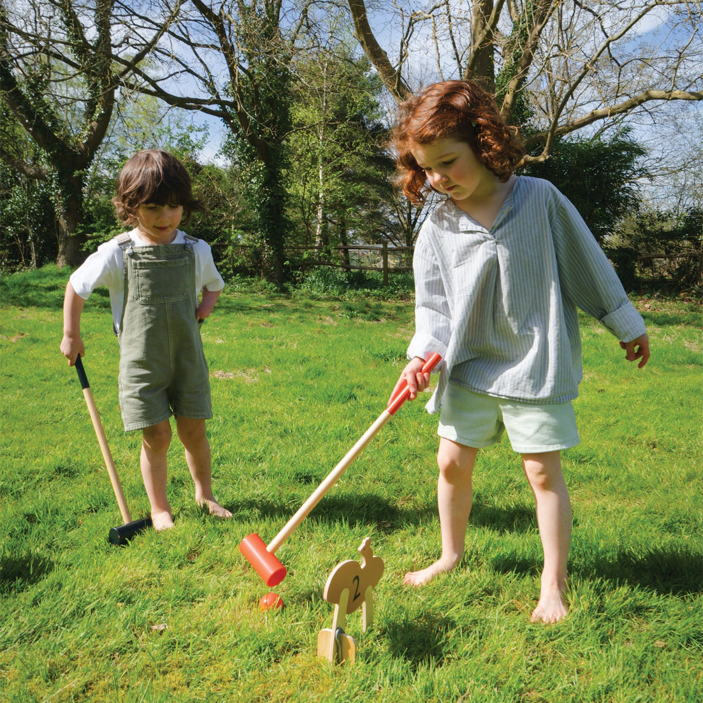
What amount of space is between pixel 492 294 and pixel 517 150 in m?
0.55

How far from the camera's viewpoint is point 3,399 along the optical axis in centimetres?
482

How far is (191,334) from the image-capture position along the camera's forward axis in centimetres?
277

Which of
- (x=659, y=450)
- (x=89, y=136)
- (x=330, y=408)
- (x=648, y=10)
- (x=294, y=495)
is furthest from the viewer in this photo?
(x=89, y=136)

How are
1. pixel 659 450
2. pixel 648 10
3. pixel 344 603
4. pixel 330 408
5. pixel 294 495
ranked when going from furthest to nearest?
pixel 648 10
pixel 330 408
pixel 659 450
pixel 294 495
pixel 344 603

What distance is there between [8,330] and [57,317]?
1.21 meters

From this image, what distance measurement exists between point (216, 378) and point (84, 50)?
31.4ft

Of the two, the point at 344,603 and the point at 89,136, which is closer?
the point at 344,603

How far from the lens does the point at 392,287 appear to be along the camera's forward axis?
1364 cm

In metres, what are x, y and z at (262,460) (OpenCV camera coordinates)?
(-0.57, 0.70, 3.62)

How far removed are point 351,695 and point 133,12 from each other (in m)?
11.7

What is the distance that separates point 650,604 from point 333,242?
17.5m

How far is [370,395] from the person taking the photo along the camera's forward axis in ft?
16.4

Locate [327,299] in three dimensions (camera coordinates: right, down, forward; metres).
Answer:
(-0.53, -1.17, 12.53)

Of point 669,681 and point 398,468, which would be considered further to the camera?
point 398,468

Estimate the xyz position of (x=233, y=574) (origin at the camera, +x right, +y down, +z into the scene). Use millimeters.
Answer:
(-504, 951, 2389)

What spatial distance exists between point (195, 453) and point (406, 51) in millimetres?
8594

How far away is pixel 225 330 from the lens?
7.98 m

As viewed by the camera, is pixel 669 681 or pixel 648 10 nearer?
pixel 669 681

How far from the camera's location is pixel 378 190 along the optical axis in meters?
20.9

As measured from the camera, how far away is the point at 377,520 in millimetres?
2904

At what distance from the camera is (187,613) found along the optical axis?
7.11ft

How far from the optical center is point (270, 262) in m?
14.6
